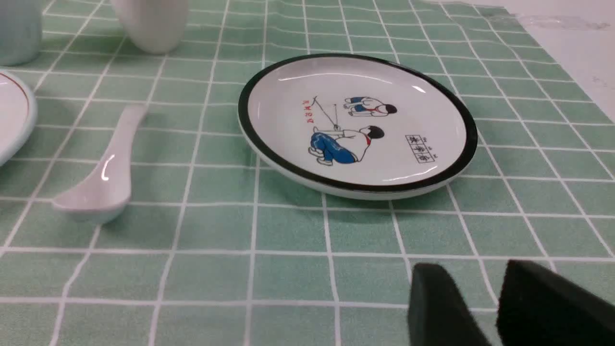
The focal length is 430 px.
**Question:** Give a pixel on a cartoon plate, and its distance along the optical axis in mm.
**Answer:** (358,122), 380 millimetres

**Question:** how far away is point (272,203) from the camera in this shot
**Answer:** 305 millimetres.

**Question:** Tell me the distance from the viewpoint to point (366,121).
**Answer:** 381 millimetres.

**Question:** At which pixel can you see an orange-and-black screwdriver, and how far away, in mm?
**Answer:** Not in this picture.

